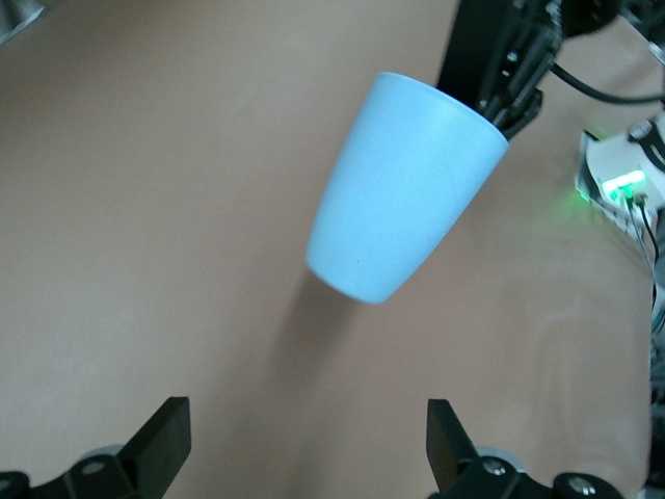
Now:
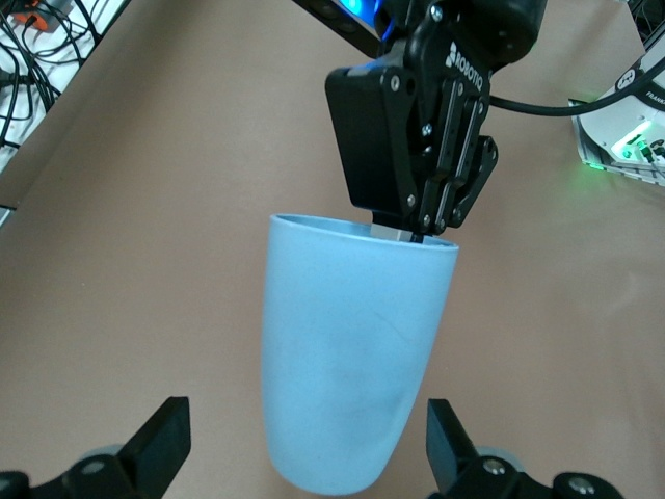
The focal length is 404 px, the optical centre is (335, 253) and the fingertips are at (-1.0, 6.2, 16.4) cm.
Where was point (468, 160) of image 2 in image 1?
[523, 100]
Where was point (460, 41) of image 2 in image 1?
out of view
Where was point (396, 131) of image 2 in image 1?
[500, 40]
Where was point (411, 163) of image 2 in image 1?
[494, 75]
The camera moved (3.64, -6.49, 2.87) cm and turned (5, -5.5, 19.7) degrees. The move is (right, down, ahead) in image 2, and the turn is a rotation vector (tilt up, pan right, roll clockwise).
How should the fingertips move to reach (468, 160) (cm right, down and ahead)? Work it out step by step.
In image 1: (523, 100)
Lens distortion: small
Without the rotation = (523, 100) rotated by (-5, 5.5, -19.7) degrees = (505, 72)
Disparity in y = 72 - 160 = -88 px
Pixels from centre = 72 - 253 = -181 px
Depth = (focal length · move down - pixels from centre · move ahead) / disparity = (404 · (-6.49) - (-181) · 2.87) / (-88) = (-2621.96 - (-519.47)) / (-88) = -2102.49 / (-88) = 23.9 cm
Right of the camera = (x - centre x) · depth / focal length = (468 - 335) · 23.9 / 404 = 7.9 cm
Down from the camera = (y - centre y) · depth / focal length = (160 - 253) · 23.9 / 404 = -5.5 cm
Offset = (right, down, depth) - fingertips = (7.9, -5.5, 23.9) - (-1.0, 6.2, 16.4) = (8.9, -11.7, 7.5) cm
Between the fingers? no
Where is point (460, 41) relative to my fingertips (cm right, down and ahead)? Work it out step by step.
In image 1: out of view, so can't triangulate
Estimated depth ≈ 21.0 cm
Right of the camera ≈ 6.6 cm
Down from the camera ≈ -11.2 cm
Offset = (right, down, depth) - fingertips = (6.6, -11.2, 21.0) - (-1.0, 6.2, 16.4) = (7.6, -17.4, 4.6) cm
Between the fingers? no
